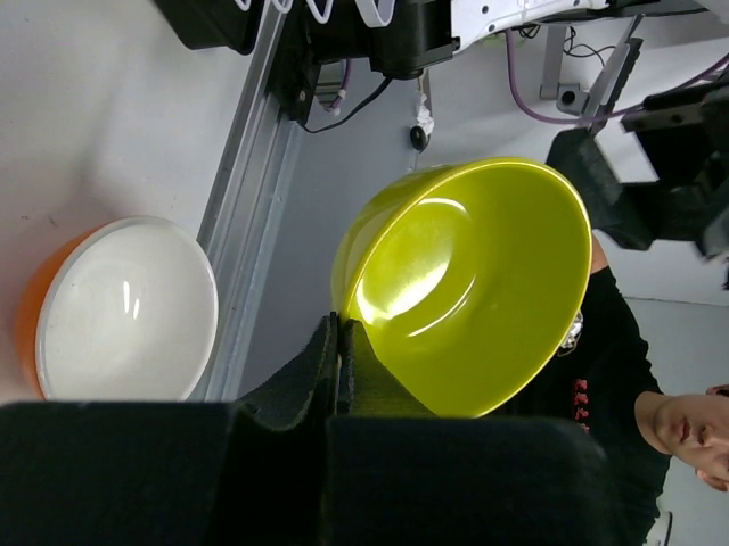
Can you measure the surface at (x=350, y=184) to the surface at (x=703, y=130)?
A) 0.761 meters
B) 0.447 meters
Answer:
B
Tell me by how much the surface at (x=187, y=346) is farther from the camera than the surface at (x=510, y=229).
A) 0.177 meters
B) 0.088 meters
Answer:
B
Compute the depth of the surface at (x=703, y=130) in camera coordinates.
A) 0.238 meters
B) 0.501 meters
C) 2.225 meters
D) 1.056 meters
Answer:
A
